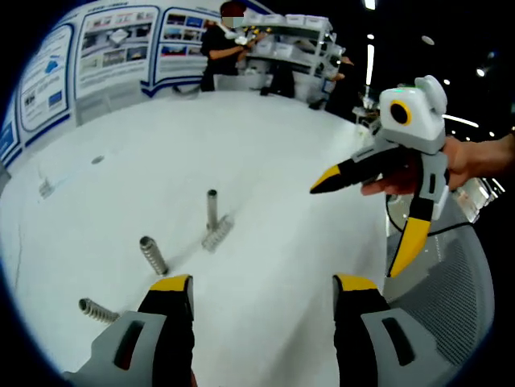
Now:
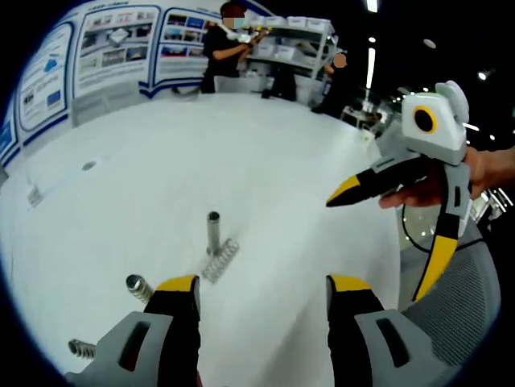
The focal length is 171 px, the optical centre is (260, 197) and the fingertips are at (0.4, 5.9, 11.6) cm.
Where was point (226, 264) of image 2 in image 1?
[224, 237]
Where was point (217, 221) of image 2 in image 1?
[215, 197]
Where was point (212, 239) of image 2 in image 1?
[210, 215]
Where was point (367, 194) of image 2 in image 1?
[348, 182]
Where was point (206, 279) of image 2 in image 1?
[205, 249]
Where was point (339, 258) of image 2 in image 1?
[333, 244]
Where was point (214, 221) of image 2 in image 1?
[212, 196]
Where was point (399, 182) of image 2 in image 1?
[379, 171]
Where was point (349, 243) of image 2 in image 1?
[342, 231]
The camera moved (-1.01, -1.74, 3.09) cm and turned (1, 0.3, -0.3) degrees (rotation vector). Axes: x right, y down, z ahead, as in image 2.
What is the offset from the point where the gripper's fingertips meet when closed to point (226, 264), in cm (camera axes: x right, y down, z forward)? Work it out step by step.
Same point in image 1: (224, 237)
Lens distortion: too large to triangulate
Depth by eye ~ 16.6 cm
Right of the camera ~ -3.5 cm
Down from the camera ~ 7.0 cm
From the fingertips = (right, down, depth) - fingertips = (-3.5, 7.0, 16.6) - (0.4, 5.9, 11.6) = (-3.9, 1.1, 5.0) cm
Between the fingers? no
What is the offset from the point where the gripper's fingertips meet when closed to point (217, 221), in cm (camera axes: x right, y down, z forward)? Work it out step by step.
Same point in image 1: (215, 197)
Lens distortion: small
Without the rotation = (215, 197) rotated by (-1, -0.3, 0.3) degrees = (214, 200)
Parallax in y = 200 - 221 = -21 px
Pixels from centre = 200 - 197 = 3 px
Depth = (focal length * move down - pixels from centre * move ahead) / parallax = (171 * (-1.74) - 3 * 3.09) / (-21) = (-297.54 - 9.27) / (-21) = -306.81 / (-21) = 14.6 cm
Right of the camera = (x - centre x) * depth / focal length = (217 - 260) * 14.6 / 171 = -3.7 cm
Down from the camera = (y - centre y) * depth / focal length = (221 - 197) * 14.6 / 171 = 2.0 cm
From the fingertips = (right, down, depth) - fingertips = (-3.7, 2.0, 14.6) - (0.4, 5.9, 11.6) = (-4.1, -3.9, 3.0) cm
Between the fingers? no
